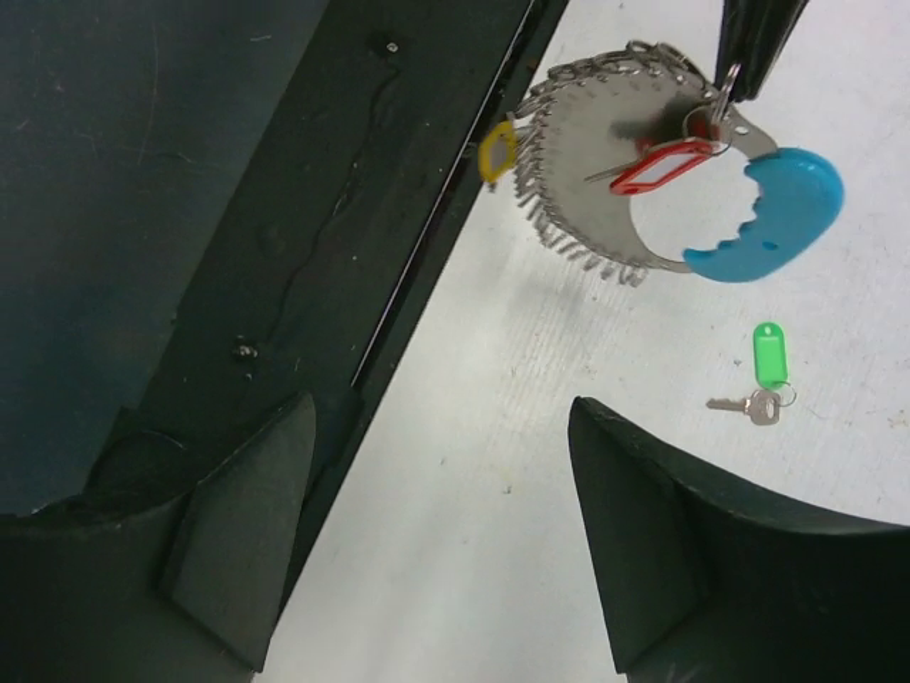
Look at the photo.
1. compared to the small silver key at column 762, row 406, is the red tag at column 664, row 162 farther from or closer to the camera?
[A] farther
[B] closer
B
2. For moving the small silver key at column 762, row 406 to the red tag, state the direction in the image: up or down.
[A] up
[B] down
A
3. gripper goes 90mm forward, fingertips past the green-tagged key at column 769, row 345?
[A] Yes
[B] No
B
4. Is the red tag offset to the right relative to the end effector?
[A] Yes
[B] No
A
